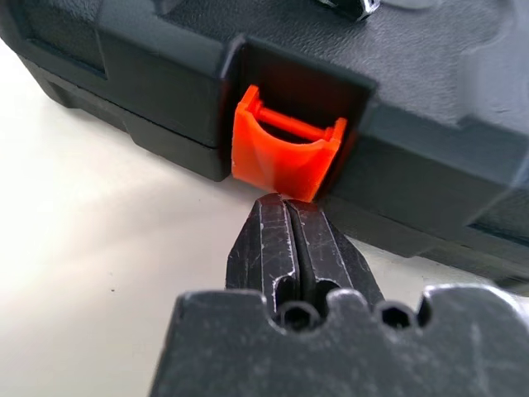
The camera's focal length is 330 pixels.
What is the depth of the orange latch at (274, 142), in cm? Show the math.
True span ≈ 2.6 cm
Endpoints: (233, 128), (330, 163)
Span in the image = √((330 − 233)² + (163 − 128)²) = 103 px
Distance = focal length × true span / span in the image = 330 × 2.6 / 103 = 8.3 cm
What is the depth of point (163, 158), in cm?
13.3
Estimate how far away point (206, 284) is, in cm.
10.9
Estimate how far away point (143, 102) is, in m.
0.098
